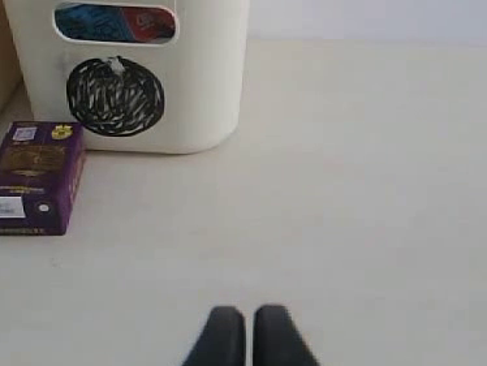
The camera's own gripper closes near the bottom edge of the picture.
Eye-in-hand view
Operator: Left or right: which way must the jaws travel to line up with the circle bin seen at <180, 108>?
Robot: left
Operator: How far in front of the end effector tip, along its axis, is the circle bin seen at <180, 108> in cm?
Robot: 33.5
Operator: Along the approach direction, how far must the gripper still advance to reach the dark purple carton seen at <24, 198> in cm?
Robot: 25.4
Operator: Check whether the dark purple carton lies right of the TCP. Yes or no?
Robot: no
